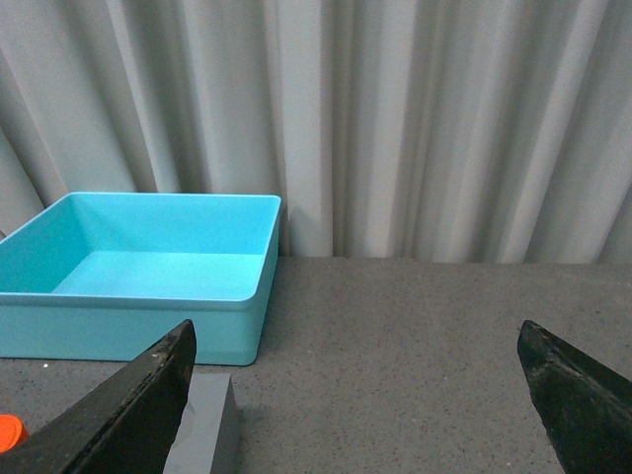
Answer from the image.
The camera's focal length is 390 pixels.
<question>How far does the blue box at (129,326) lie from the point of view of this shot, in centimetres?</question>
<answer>Roughly 39.5 cm from the viewpoint.</answer>
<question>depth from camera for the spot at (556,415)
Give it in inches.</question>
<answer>About 3.3 in.</answer>
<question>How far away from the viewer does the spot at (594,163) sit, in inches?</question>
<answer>The spot at (594,163) sits about 21.7 in away.</answer>
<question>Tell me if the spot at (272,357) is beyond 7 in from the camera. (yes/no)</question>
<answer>Yes</answer>
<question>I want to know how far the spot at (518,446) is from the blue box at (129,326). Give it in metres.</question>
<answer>I get 0.386 m.</answer>
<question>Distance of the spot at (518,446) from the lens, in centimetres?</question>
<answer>It's roughly 35.1 cm from the lens.</answer>
